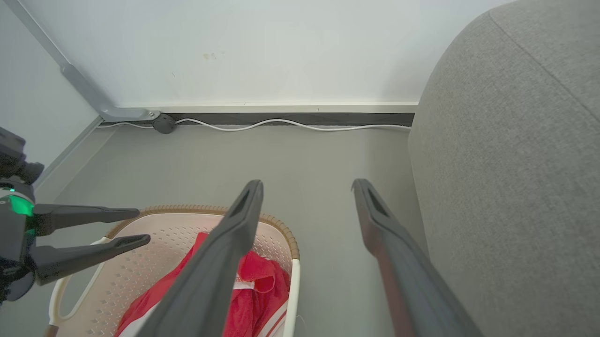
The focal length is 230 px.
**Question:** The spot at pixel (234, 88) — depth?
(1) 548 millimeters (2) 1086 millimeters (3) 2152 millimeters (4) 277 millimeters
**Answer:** 1

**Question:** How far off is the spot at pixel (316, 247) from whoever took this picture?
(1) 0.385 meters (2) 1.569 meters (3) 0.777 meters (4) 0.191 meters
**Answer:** 1

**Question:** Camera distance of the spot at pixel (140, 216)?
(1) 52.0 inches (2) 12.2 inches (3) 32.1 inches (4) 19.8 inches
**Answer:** 2

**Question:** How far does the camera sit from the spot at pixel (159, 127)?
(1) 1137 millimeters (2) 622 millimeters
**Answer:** 2

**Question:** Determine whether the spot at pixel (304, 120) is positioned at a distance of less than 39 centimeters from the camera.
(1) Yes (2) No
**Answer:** 2

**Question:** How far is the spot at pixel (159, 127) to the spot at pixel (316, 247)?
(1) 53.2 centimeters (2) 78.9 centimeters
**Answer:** 1

